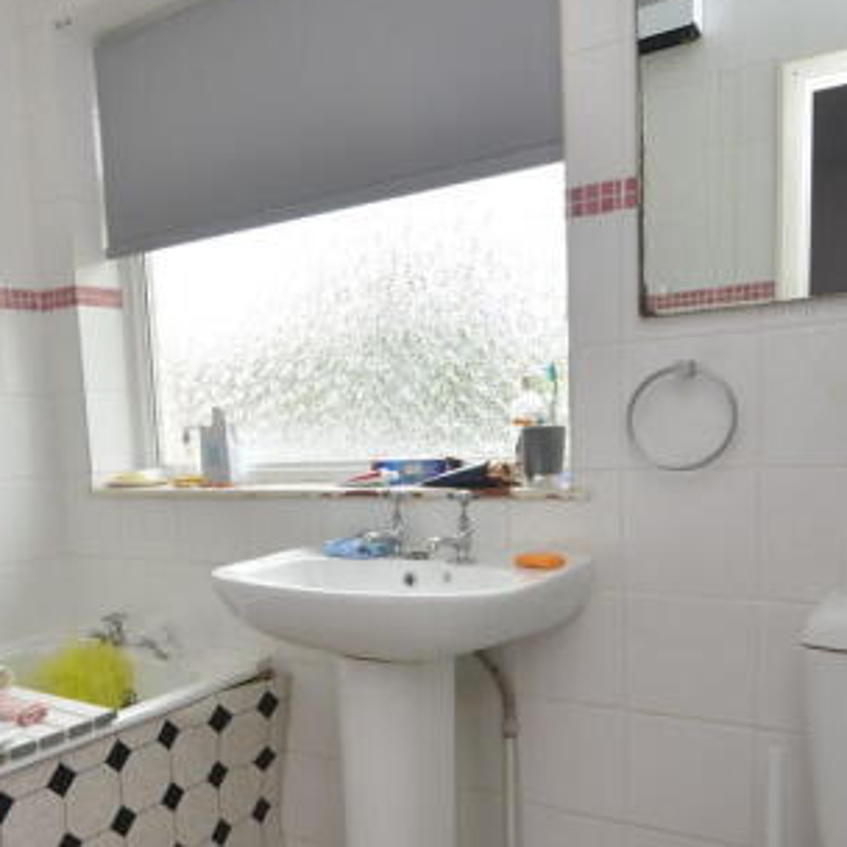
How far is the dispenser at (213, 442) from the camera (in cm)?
210.0
